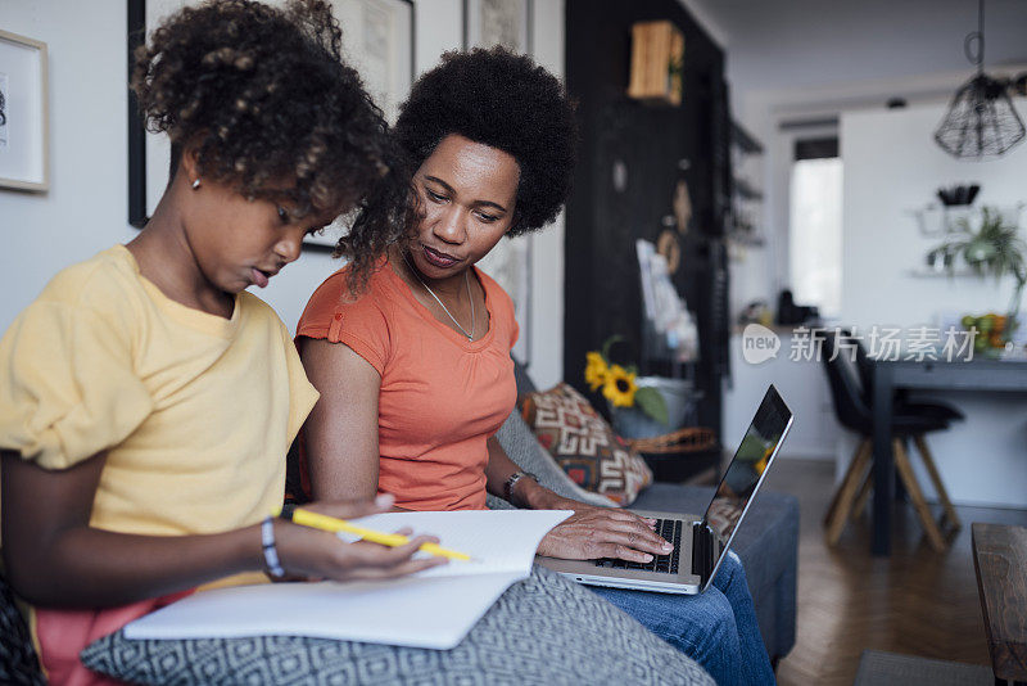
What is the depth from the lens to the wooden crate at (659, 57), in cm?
396.7
